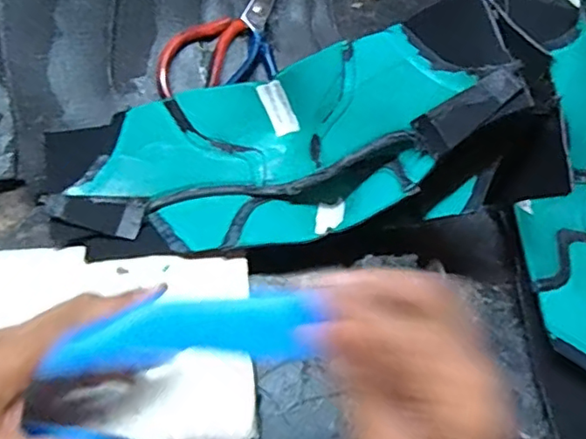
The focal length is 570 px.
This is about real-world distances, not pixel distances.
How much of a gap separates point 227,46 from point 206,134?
0.099 meters

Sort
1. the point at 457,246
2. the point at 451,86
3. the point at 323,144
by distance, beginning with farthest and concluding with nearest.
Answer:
the point at 457,246
the point at 323,144
the point at 451,86

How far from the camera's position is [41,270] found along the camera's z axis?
1.302 feet

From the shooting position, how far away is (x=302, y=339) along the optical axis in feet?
0.800

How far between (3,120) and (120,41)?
10.9cm

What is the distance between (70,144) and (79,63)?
65 mm

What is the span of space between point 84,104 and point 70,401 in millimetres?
213

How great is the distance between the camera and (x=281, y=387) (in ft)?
1.301

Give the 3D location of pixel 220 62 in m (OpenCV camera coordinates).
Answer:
(-0.062, -0.135, 0.469)

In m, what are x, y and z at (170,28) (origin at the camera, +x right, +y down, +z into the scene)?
(-0.102, -0.161, 0.457)

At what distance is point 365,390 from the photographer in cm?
23.8

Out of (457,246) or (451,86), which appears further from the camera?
(457,246)

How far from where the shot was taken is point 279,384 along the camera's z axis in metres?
0.397

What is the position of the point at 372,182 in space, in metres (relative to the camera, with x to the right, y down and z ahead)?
(0.056, -0.027, 0.402)

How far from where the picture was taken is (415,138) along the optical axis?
35.2 centimetres

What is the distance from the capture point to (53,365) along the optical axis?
0.874ft

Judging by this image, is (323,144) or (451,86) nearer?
(451,86)

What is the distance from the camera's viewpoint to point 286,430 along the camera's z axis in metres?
0.385

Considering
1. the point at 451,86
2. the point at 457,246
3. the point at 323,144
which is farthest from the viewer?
the point at 457,246

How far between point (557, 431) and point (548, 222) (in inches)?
5.95

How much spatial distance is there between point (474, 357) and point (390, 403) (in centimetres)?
3.8

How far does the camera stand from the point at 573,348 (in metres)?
0.395
